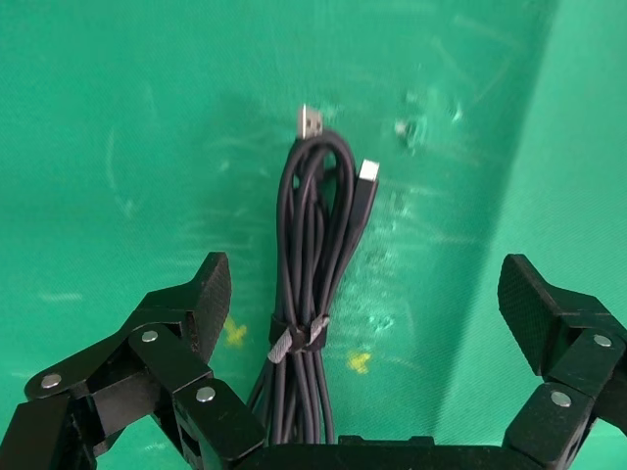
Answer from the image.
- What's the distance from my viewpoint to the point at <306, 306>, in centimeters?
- Maybe 20.4 centimeters.
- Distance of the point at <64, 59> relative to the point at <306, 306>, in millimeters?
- It's about 167 millimeters.
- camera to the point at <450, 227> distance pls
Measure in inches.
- That's 8.8 inches.
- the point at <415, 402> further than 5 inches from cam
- yep
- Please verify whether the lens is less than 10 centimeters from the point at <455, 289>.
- nope
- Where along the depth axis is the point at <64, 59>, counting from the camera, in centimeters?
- Its depth is about 21.3 centimeters.
